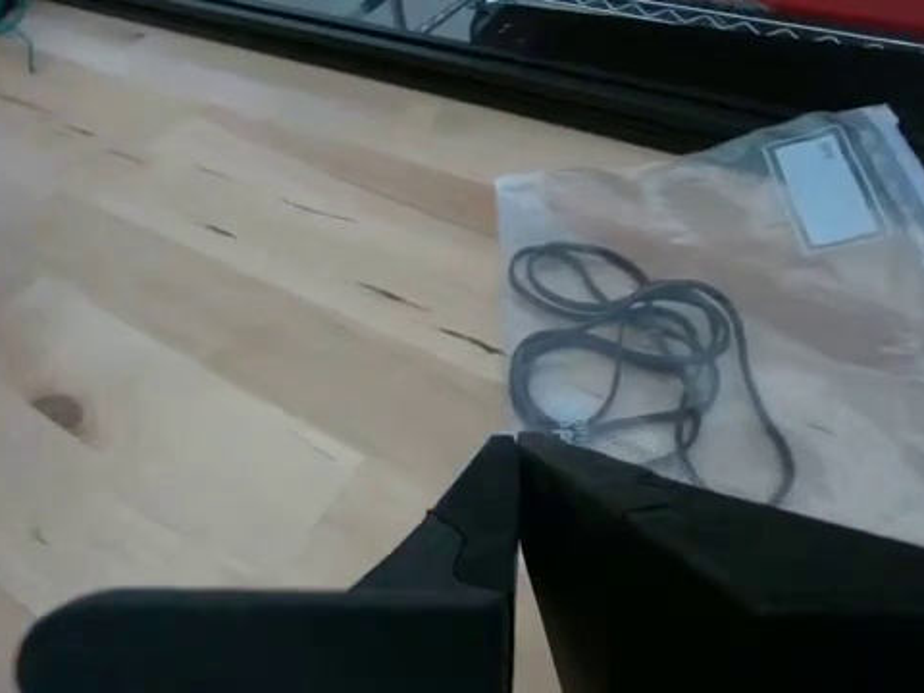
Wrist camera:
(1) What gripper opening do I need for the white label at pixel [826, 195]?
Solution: 2.5 cm
